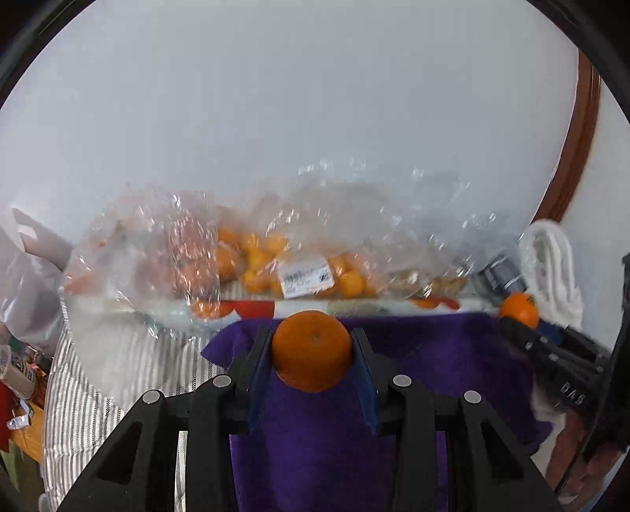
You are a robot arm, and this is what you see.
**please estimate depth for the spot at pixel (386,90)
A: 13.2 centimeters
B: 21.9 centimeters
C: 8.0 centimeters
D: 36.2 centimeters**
B

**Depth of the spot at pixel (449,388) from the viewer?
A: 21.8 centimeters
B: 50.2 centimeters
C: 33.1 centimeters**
A

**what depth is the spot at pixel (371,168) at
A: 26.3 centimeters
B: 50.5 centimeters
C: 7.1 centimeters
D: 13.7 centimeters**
A

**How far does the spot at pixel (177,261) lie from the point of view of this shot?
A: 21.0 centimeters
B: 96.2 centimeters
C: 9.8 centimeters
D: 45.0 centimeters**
A

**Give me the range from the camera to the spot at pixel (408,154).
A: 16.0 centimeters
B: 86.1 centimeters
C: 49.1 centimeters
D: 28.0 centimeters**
D

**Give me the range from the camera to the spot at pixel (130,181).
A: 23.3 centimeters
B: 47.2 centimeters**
A

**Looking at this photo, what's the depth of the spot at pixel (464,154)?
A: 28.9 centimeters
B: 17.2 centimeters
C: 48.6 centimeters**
A

